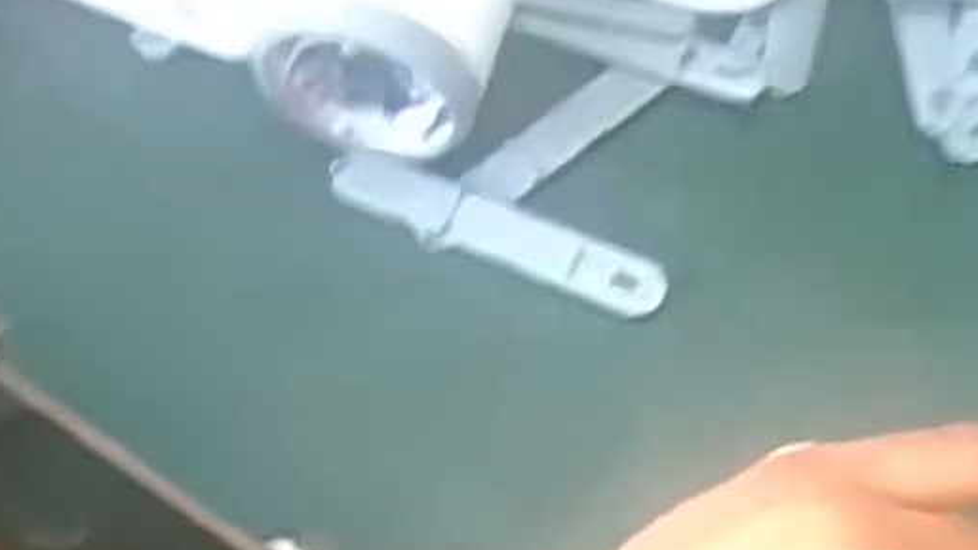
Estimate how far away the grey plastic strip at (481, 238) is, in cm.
39.2
